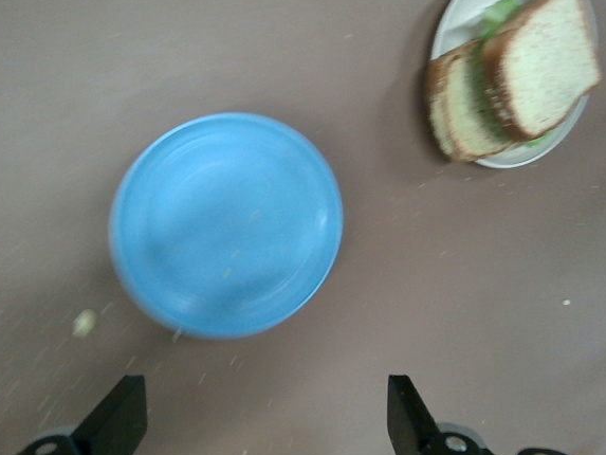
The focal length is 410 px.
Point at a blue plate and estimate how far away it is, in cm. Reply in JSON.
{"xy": [225, 224], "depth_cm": 37.1}
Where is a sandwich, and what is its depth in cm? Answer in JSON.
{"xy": [512, 71], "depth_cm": 34.2}
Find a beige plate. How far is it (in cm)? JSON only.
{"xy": [528, 161], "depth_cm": 43.7}
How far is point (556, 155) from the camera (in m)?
0.478
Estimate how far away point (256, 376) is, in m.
0.429
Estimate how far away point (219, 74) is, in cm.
34.8
